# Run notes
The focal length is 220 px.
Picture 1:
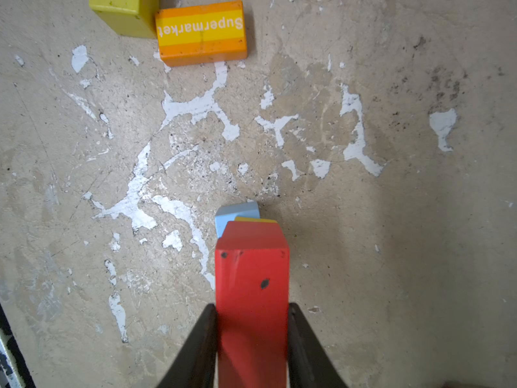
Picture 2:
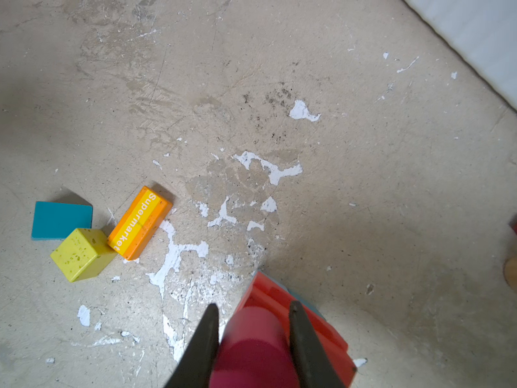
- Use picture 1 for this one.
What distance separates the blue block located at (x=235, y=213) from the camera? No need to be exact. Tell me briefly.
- 6 inches, roughly.
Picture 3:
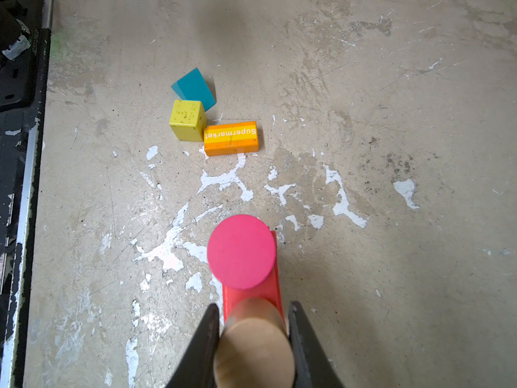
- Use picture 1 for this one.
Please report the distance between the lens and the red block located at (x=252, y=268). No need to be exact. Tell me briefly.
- Around 3 inches.
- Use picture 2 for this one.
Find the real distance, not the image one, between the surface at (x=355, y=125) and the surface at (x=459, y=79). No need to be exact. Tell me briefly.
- They're about 5 inches apart.
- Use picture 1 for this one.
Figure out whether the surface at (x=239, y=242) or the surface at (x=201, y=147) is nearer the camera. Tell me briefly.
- The surface at (x=239, y=242) is nearer the lens.
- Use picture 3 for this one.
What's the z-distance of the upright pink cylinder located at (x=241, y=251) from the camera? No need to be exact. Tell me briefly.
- I'd estimate 4 inches.
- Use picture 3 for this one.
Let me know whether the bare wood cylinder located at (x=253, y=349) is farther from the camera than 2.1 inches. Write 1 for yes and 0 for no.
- 1
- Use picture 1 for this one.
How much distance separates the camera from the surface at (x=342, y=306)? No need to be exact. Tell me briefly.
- About 7 inches.
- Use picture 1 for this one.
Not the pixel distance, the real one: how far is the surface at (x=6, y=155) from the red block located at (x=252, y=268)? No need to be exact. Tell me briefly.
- Somewhere around 8 inches.
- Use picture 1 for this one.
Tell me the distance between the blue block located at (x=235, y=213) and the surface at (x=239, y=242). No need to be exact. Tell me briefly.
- About 2 inches, straight-line.
